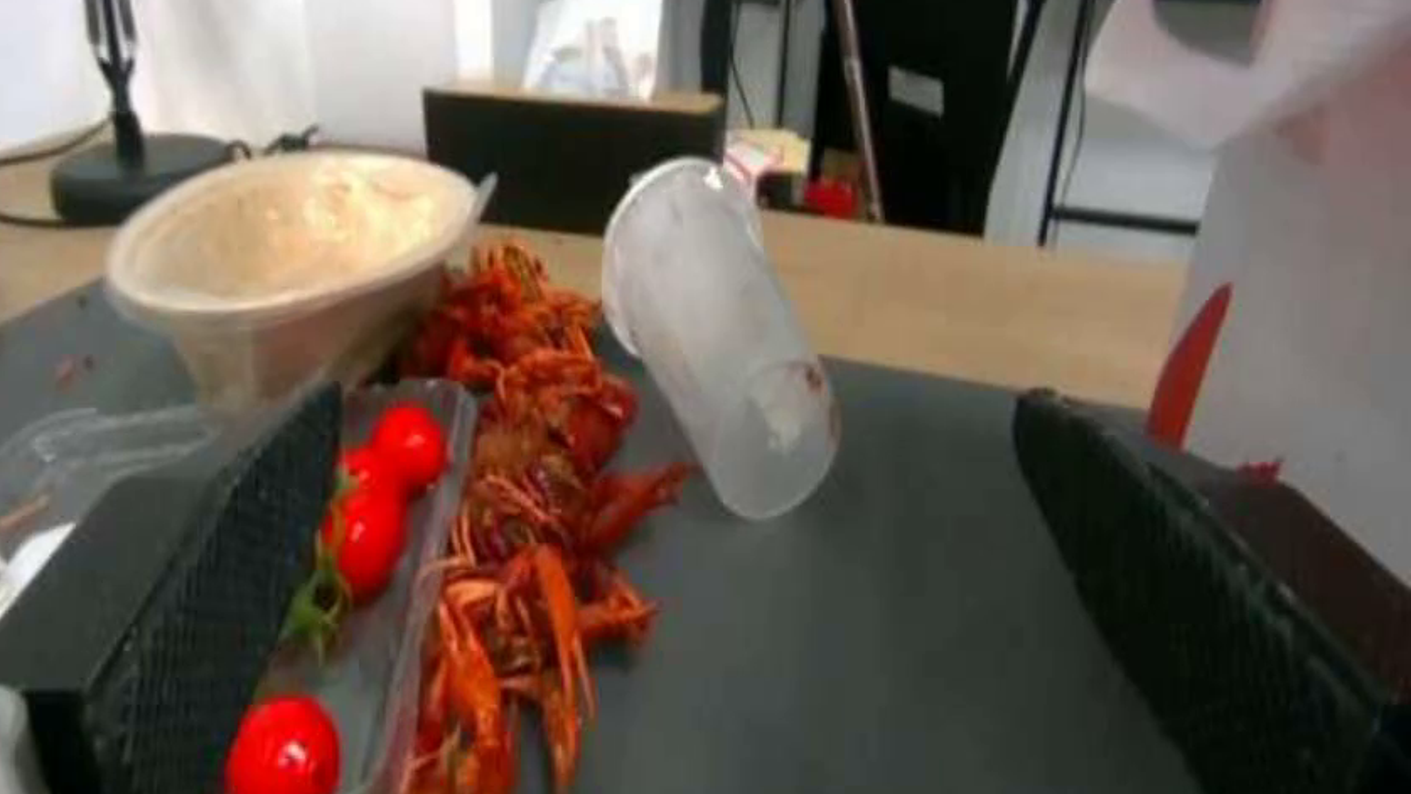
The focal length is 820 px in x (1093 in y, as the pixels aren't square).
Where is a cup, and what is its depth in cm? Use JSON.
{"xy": [695, 302], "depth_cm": 37.9}
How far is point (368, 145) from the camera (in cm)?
76.8
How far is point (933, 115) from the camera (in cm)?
238.5
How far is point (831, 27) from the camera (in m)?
2.579
